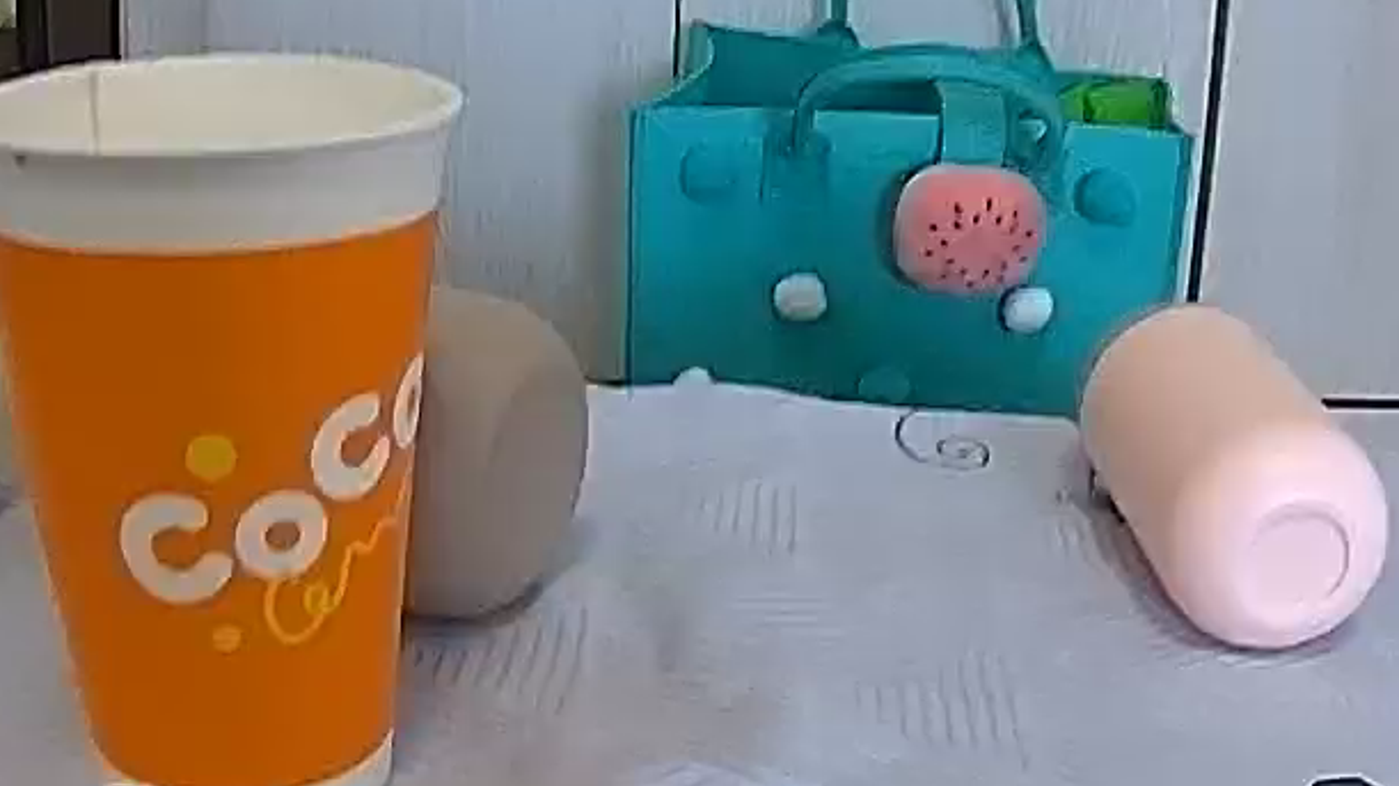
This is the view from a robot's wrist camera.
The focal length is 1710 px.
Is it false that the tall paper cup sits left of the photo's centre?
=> no
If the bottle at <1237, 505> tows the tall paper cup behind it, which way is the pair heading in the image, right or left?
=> right
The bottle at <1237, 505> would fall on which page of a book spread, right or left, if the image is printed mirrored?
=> left
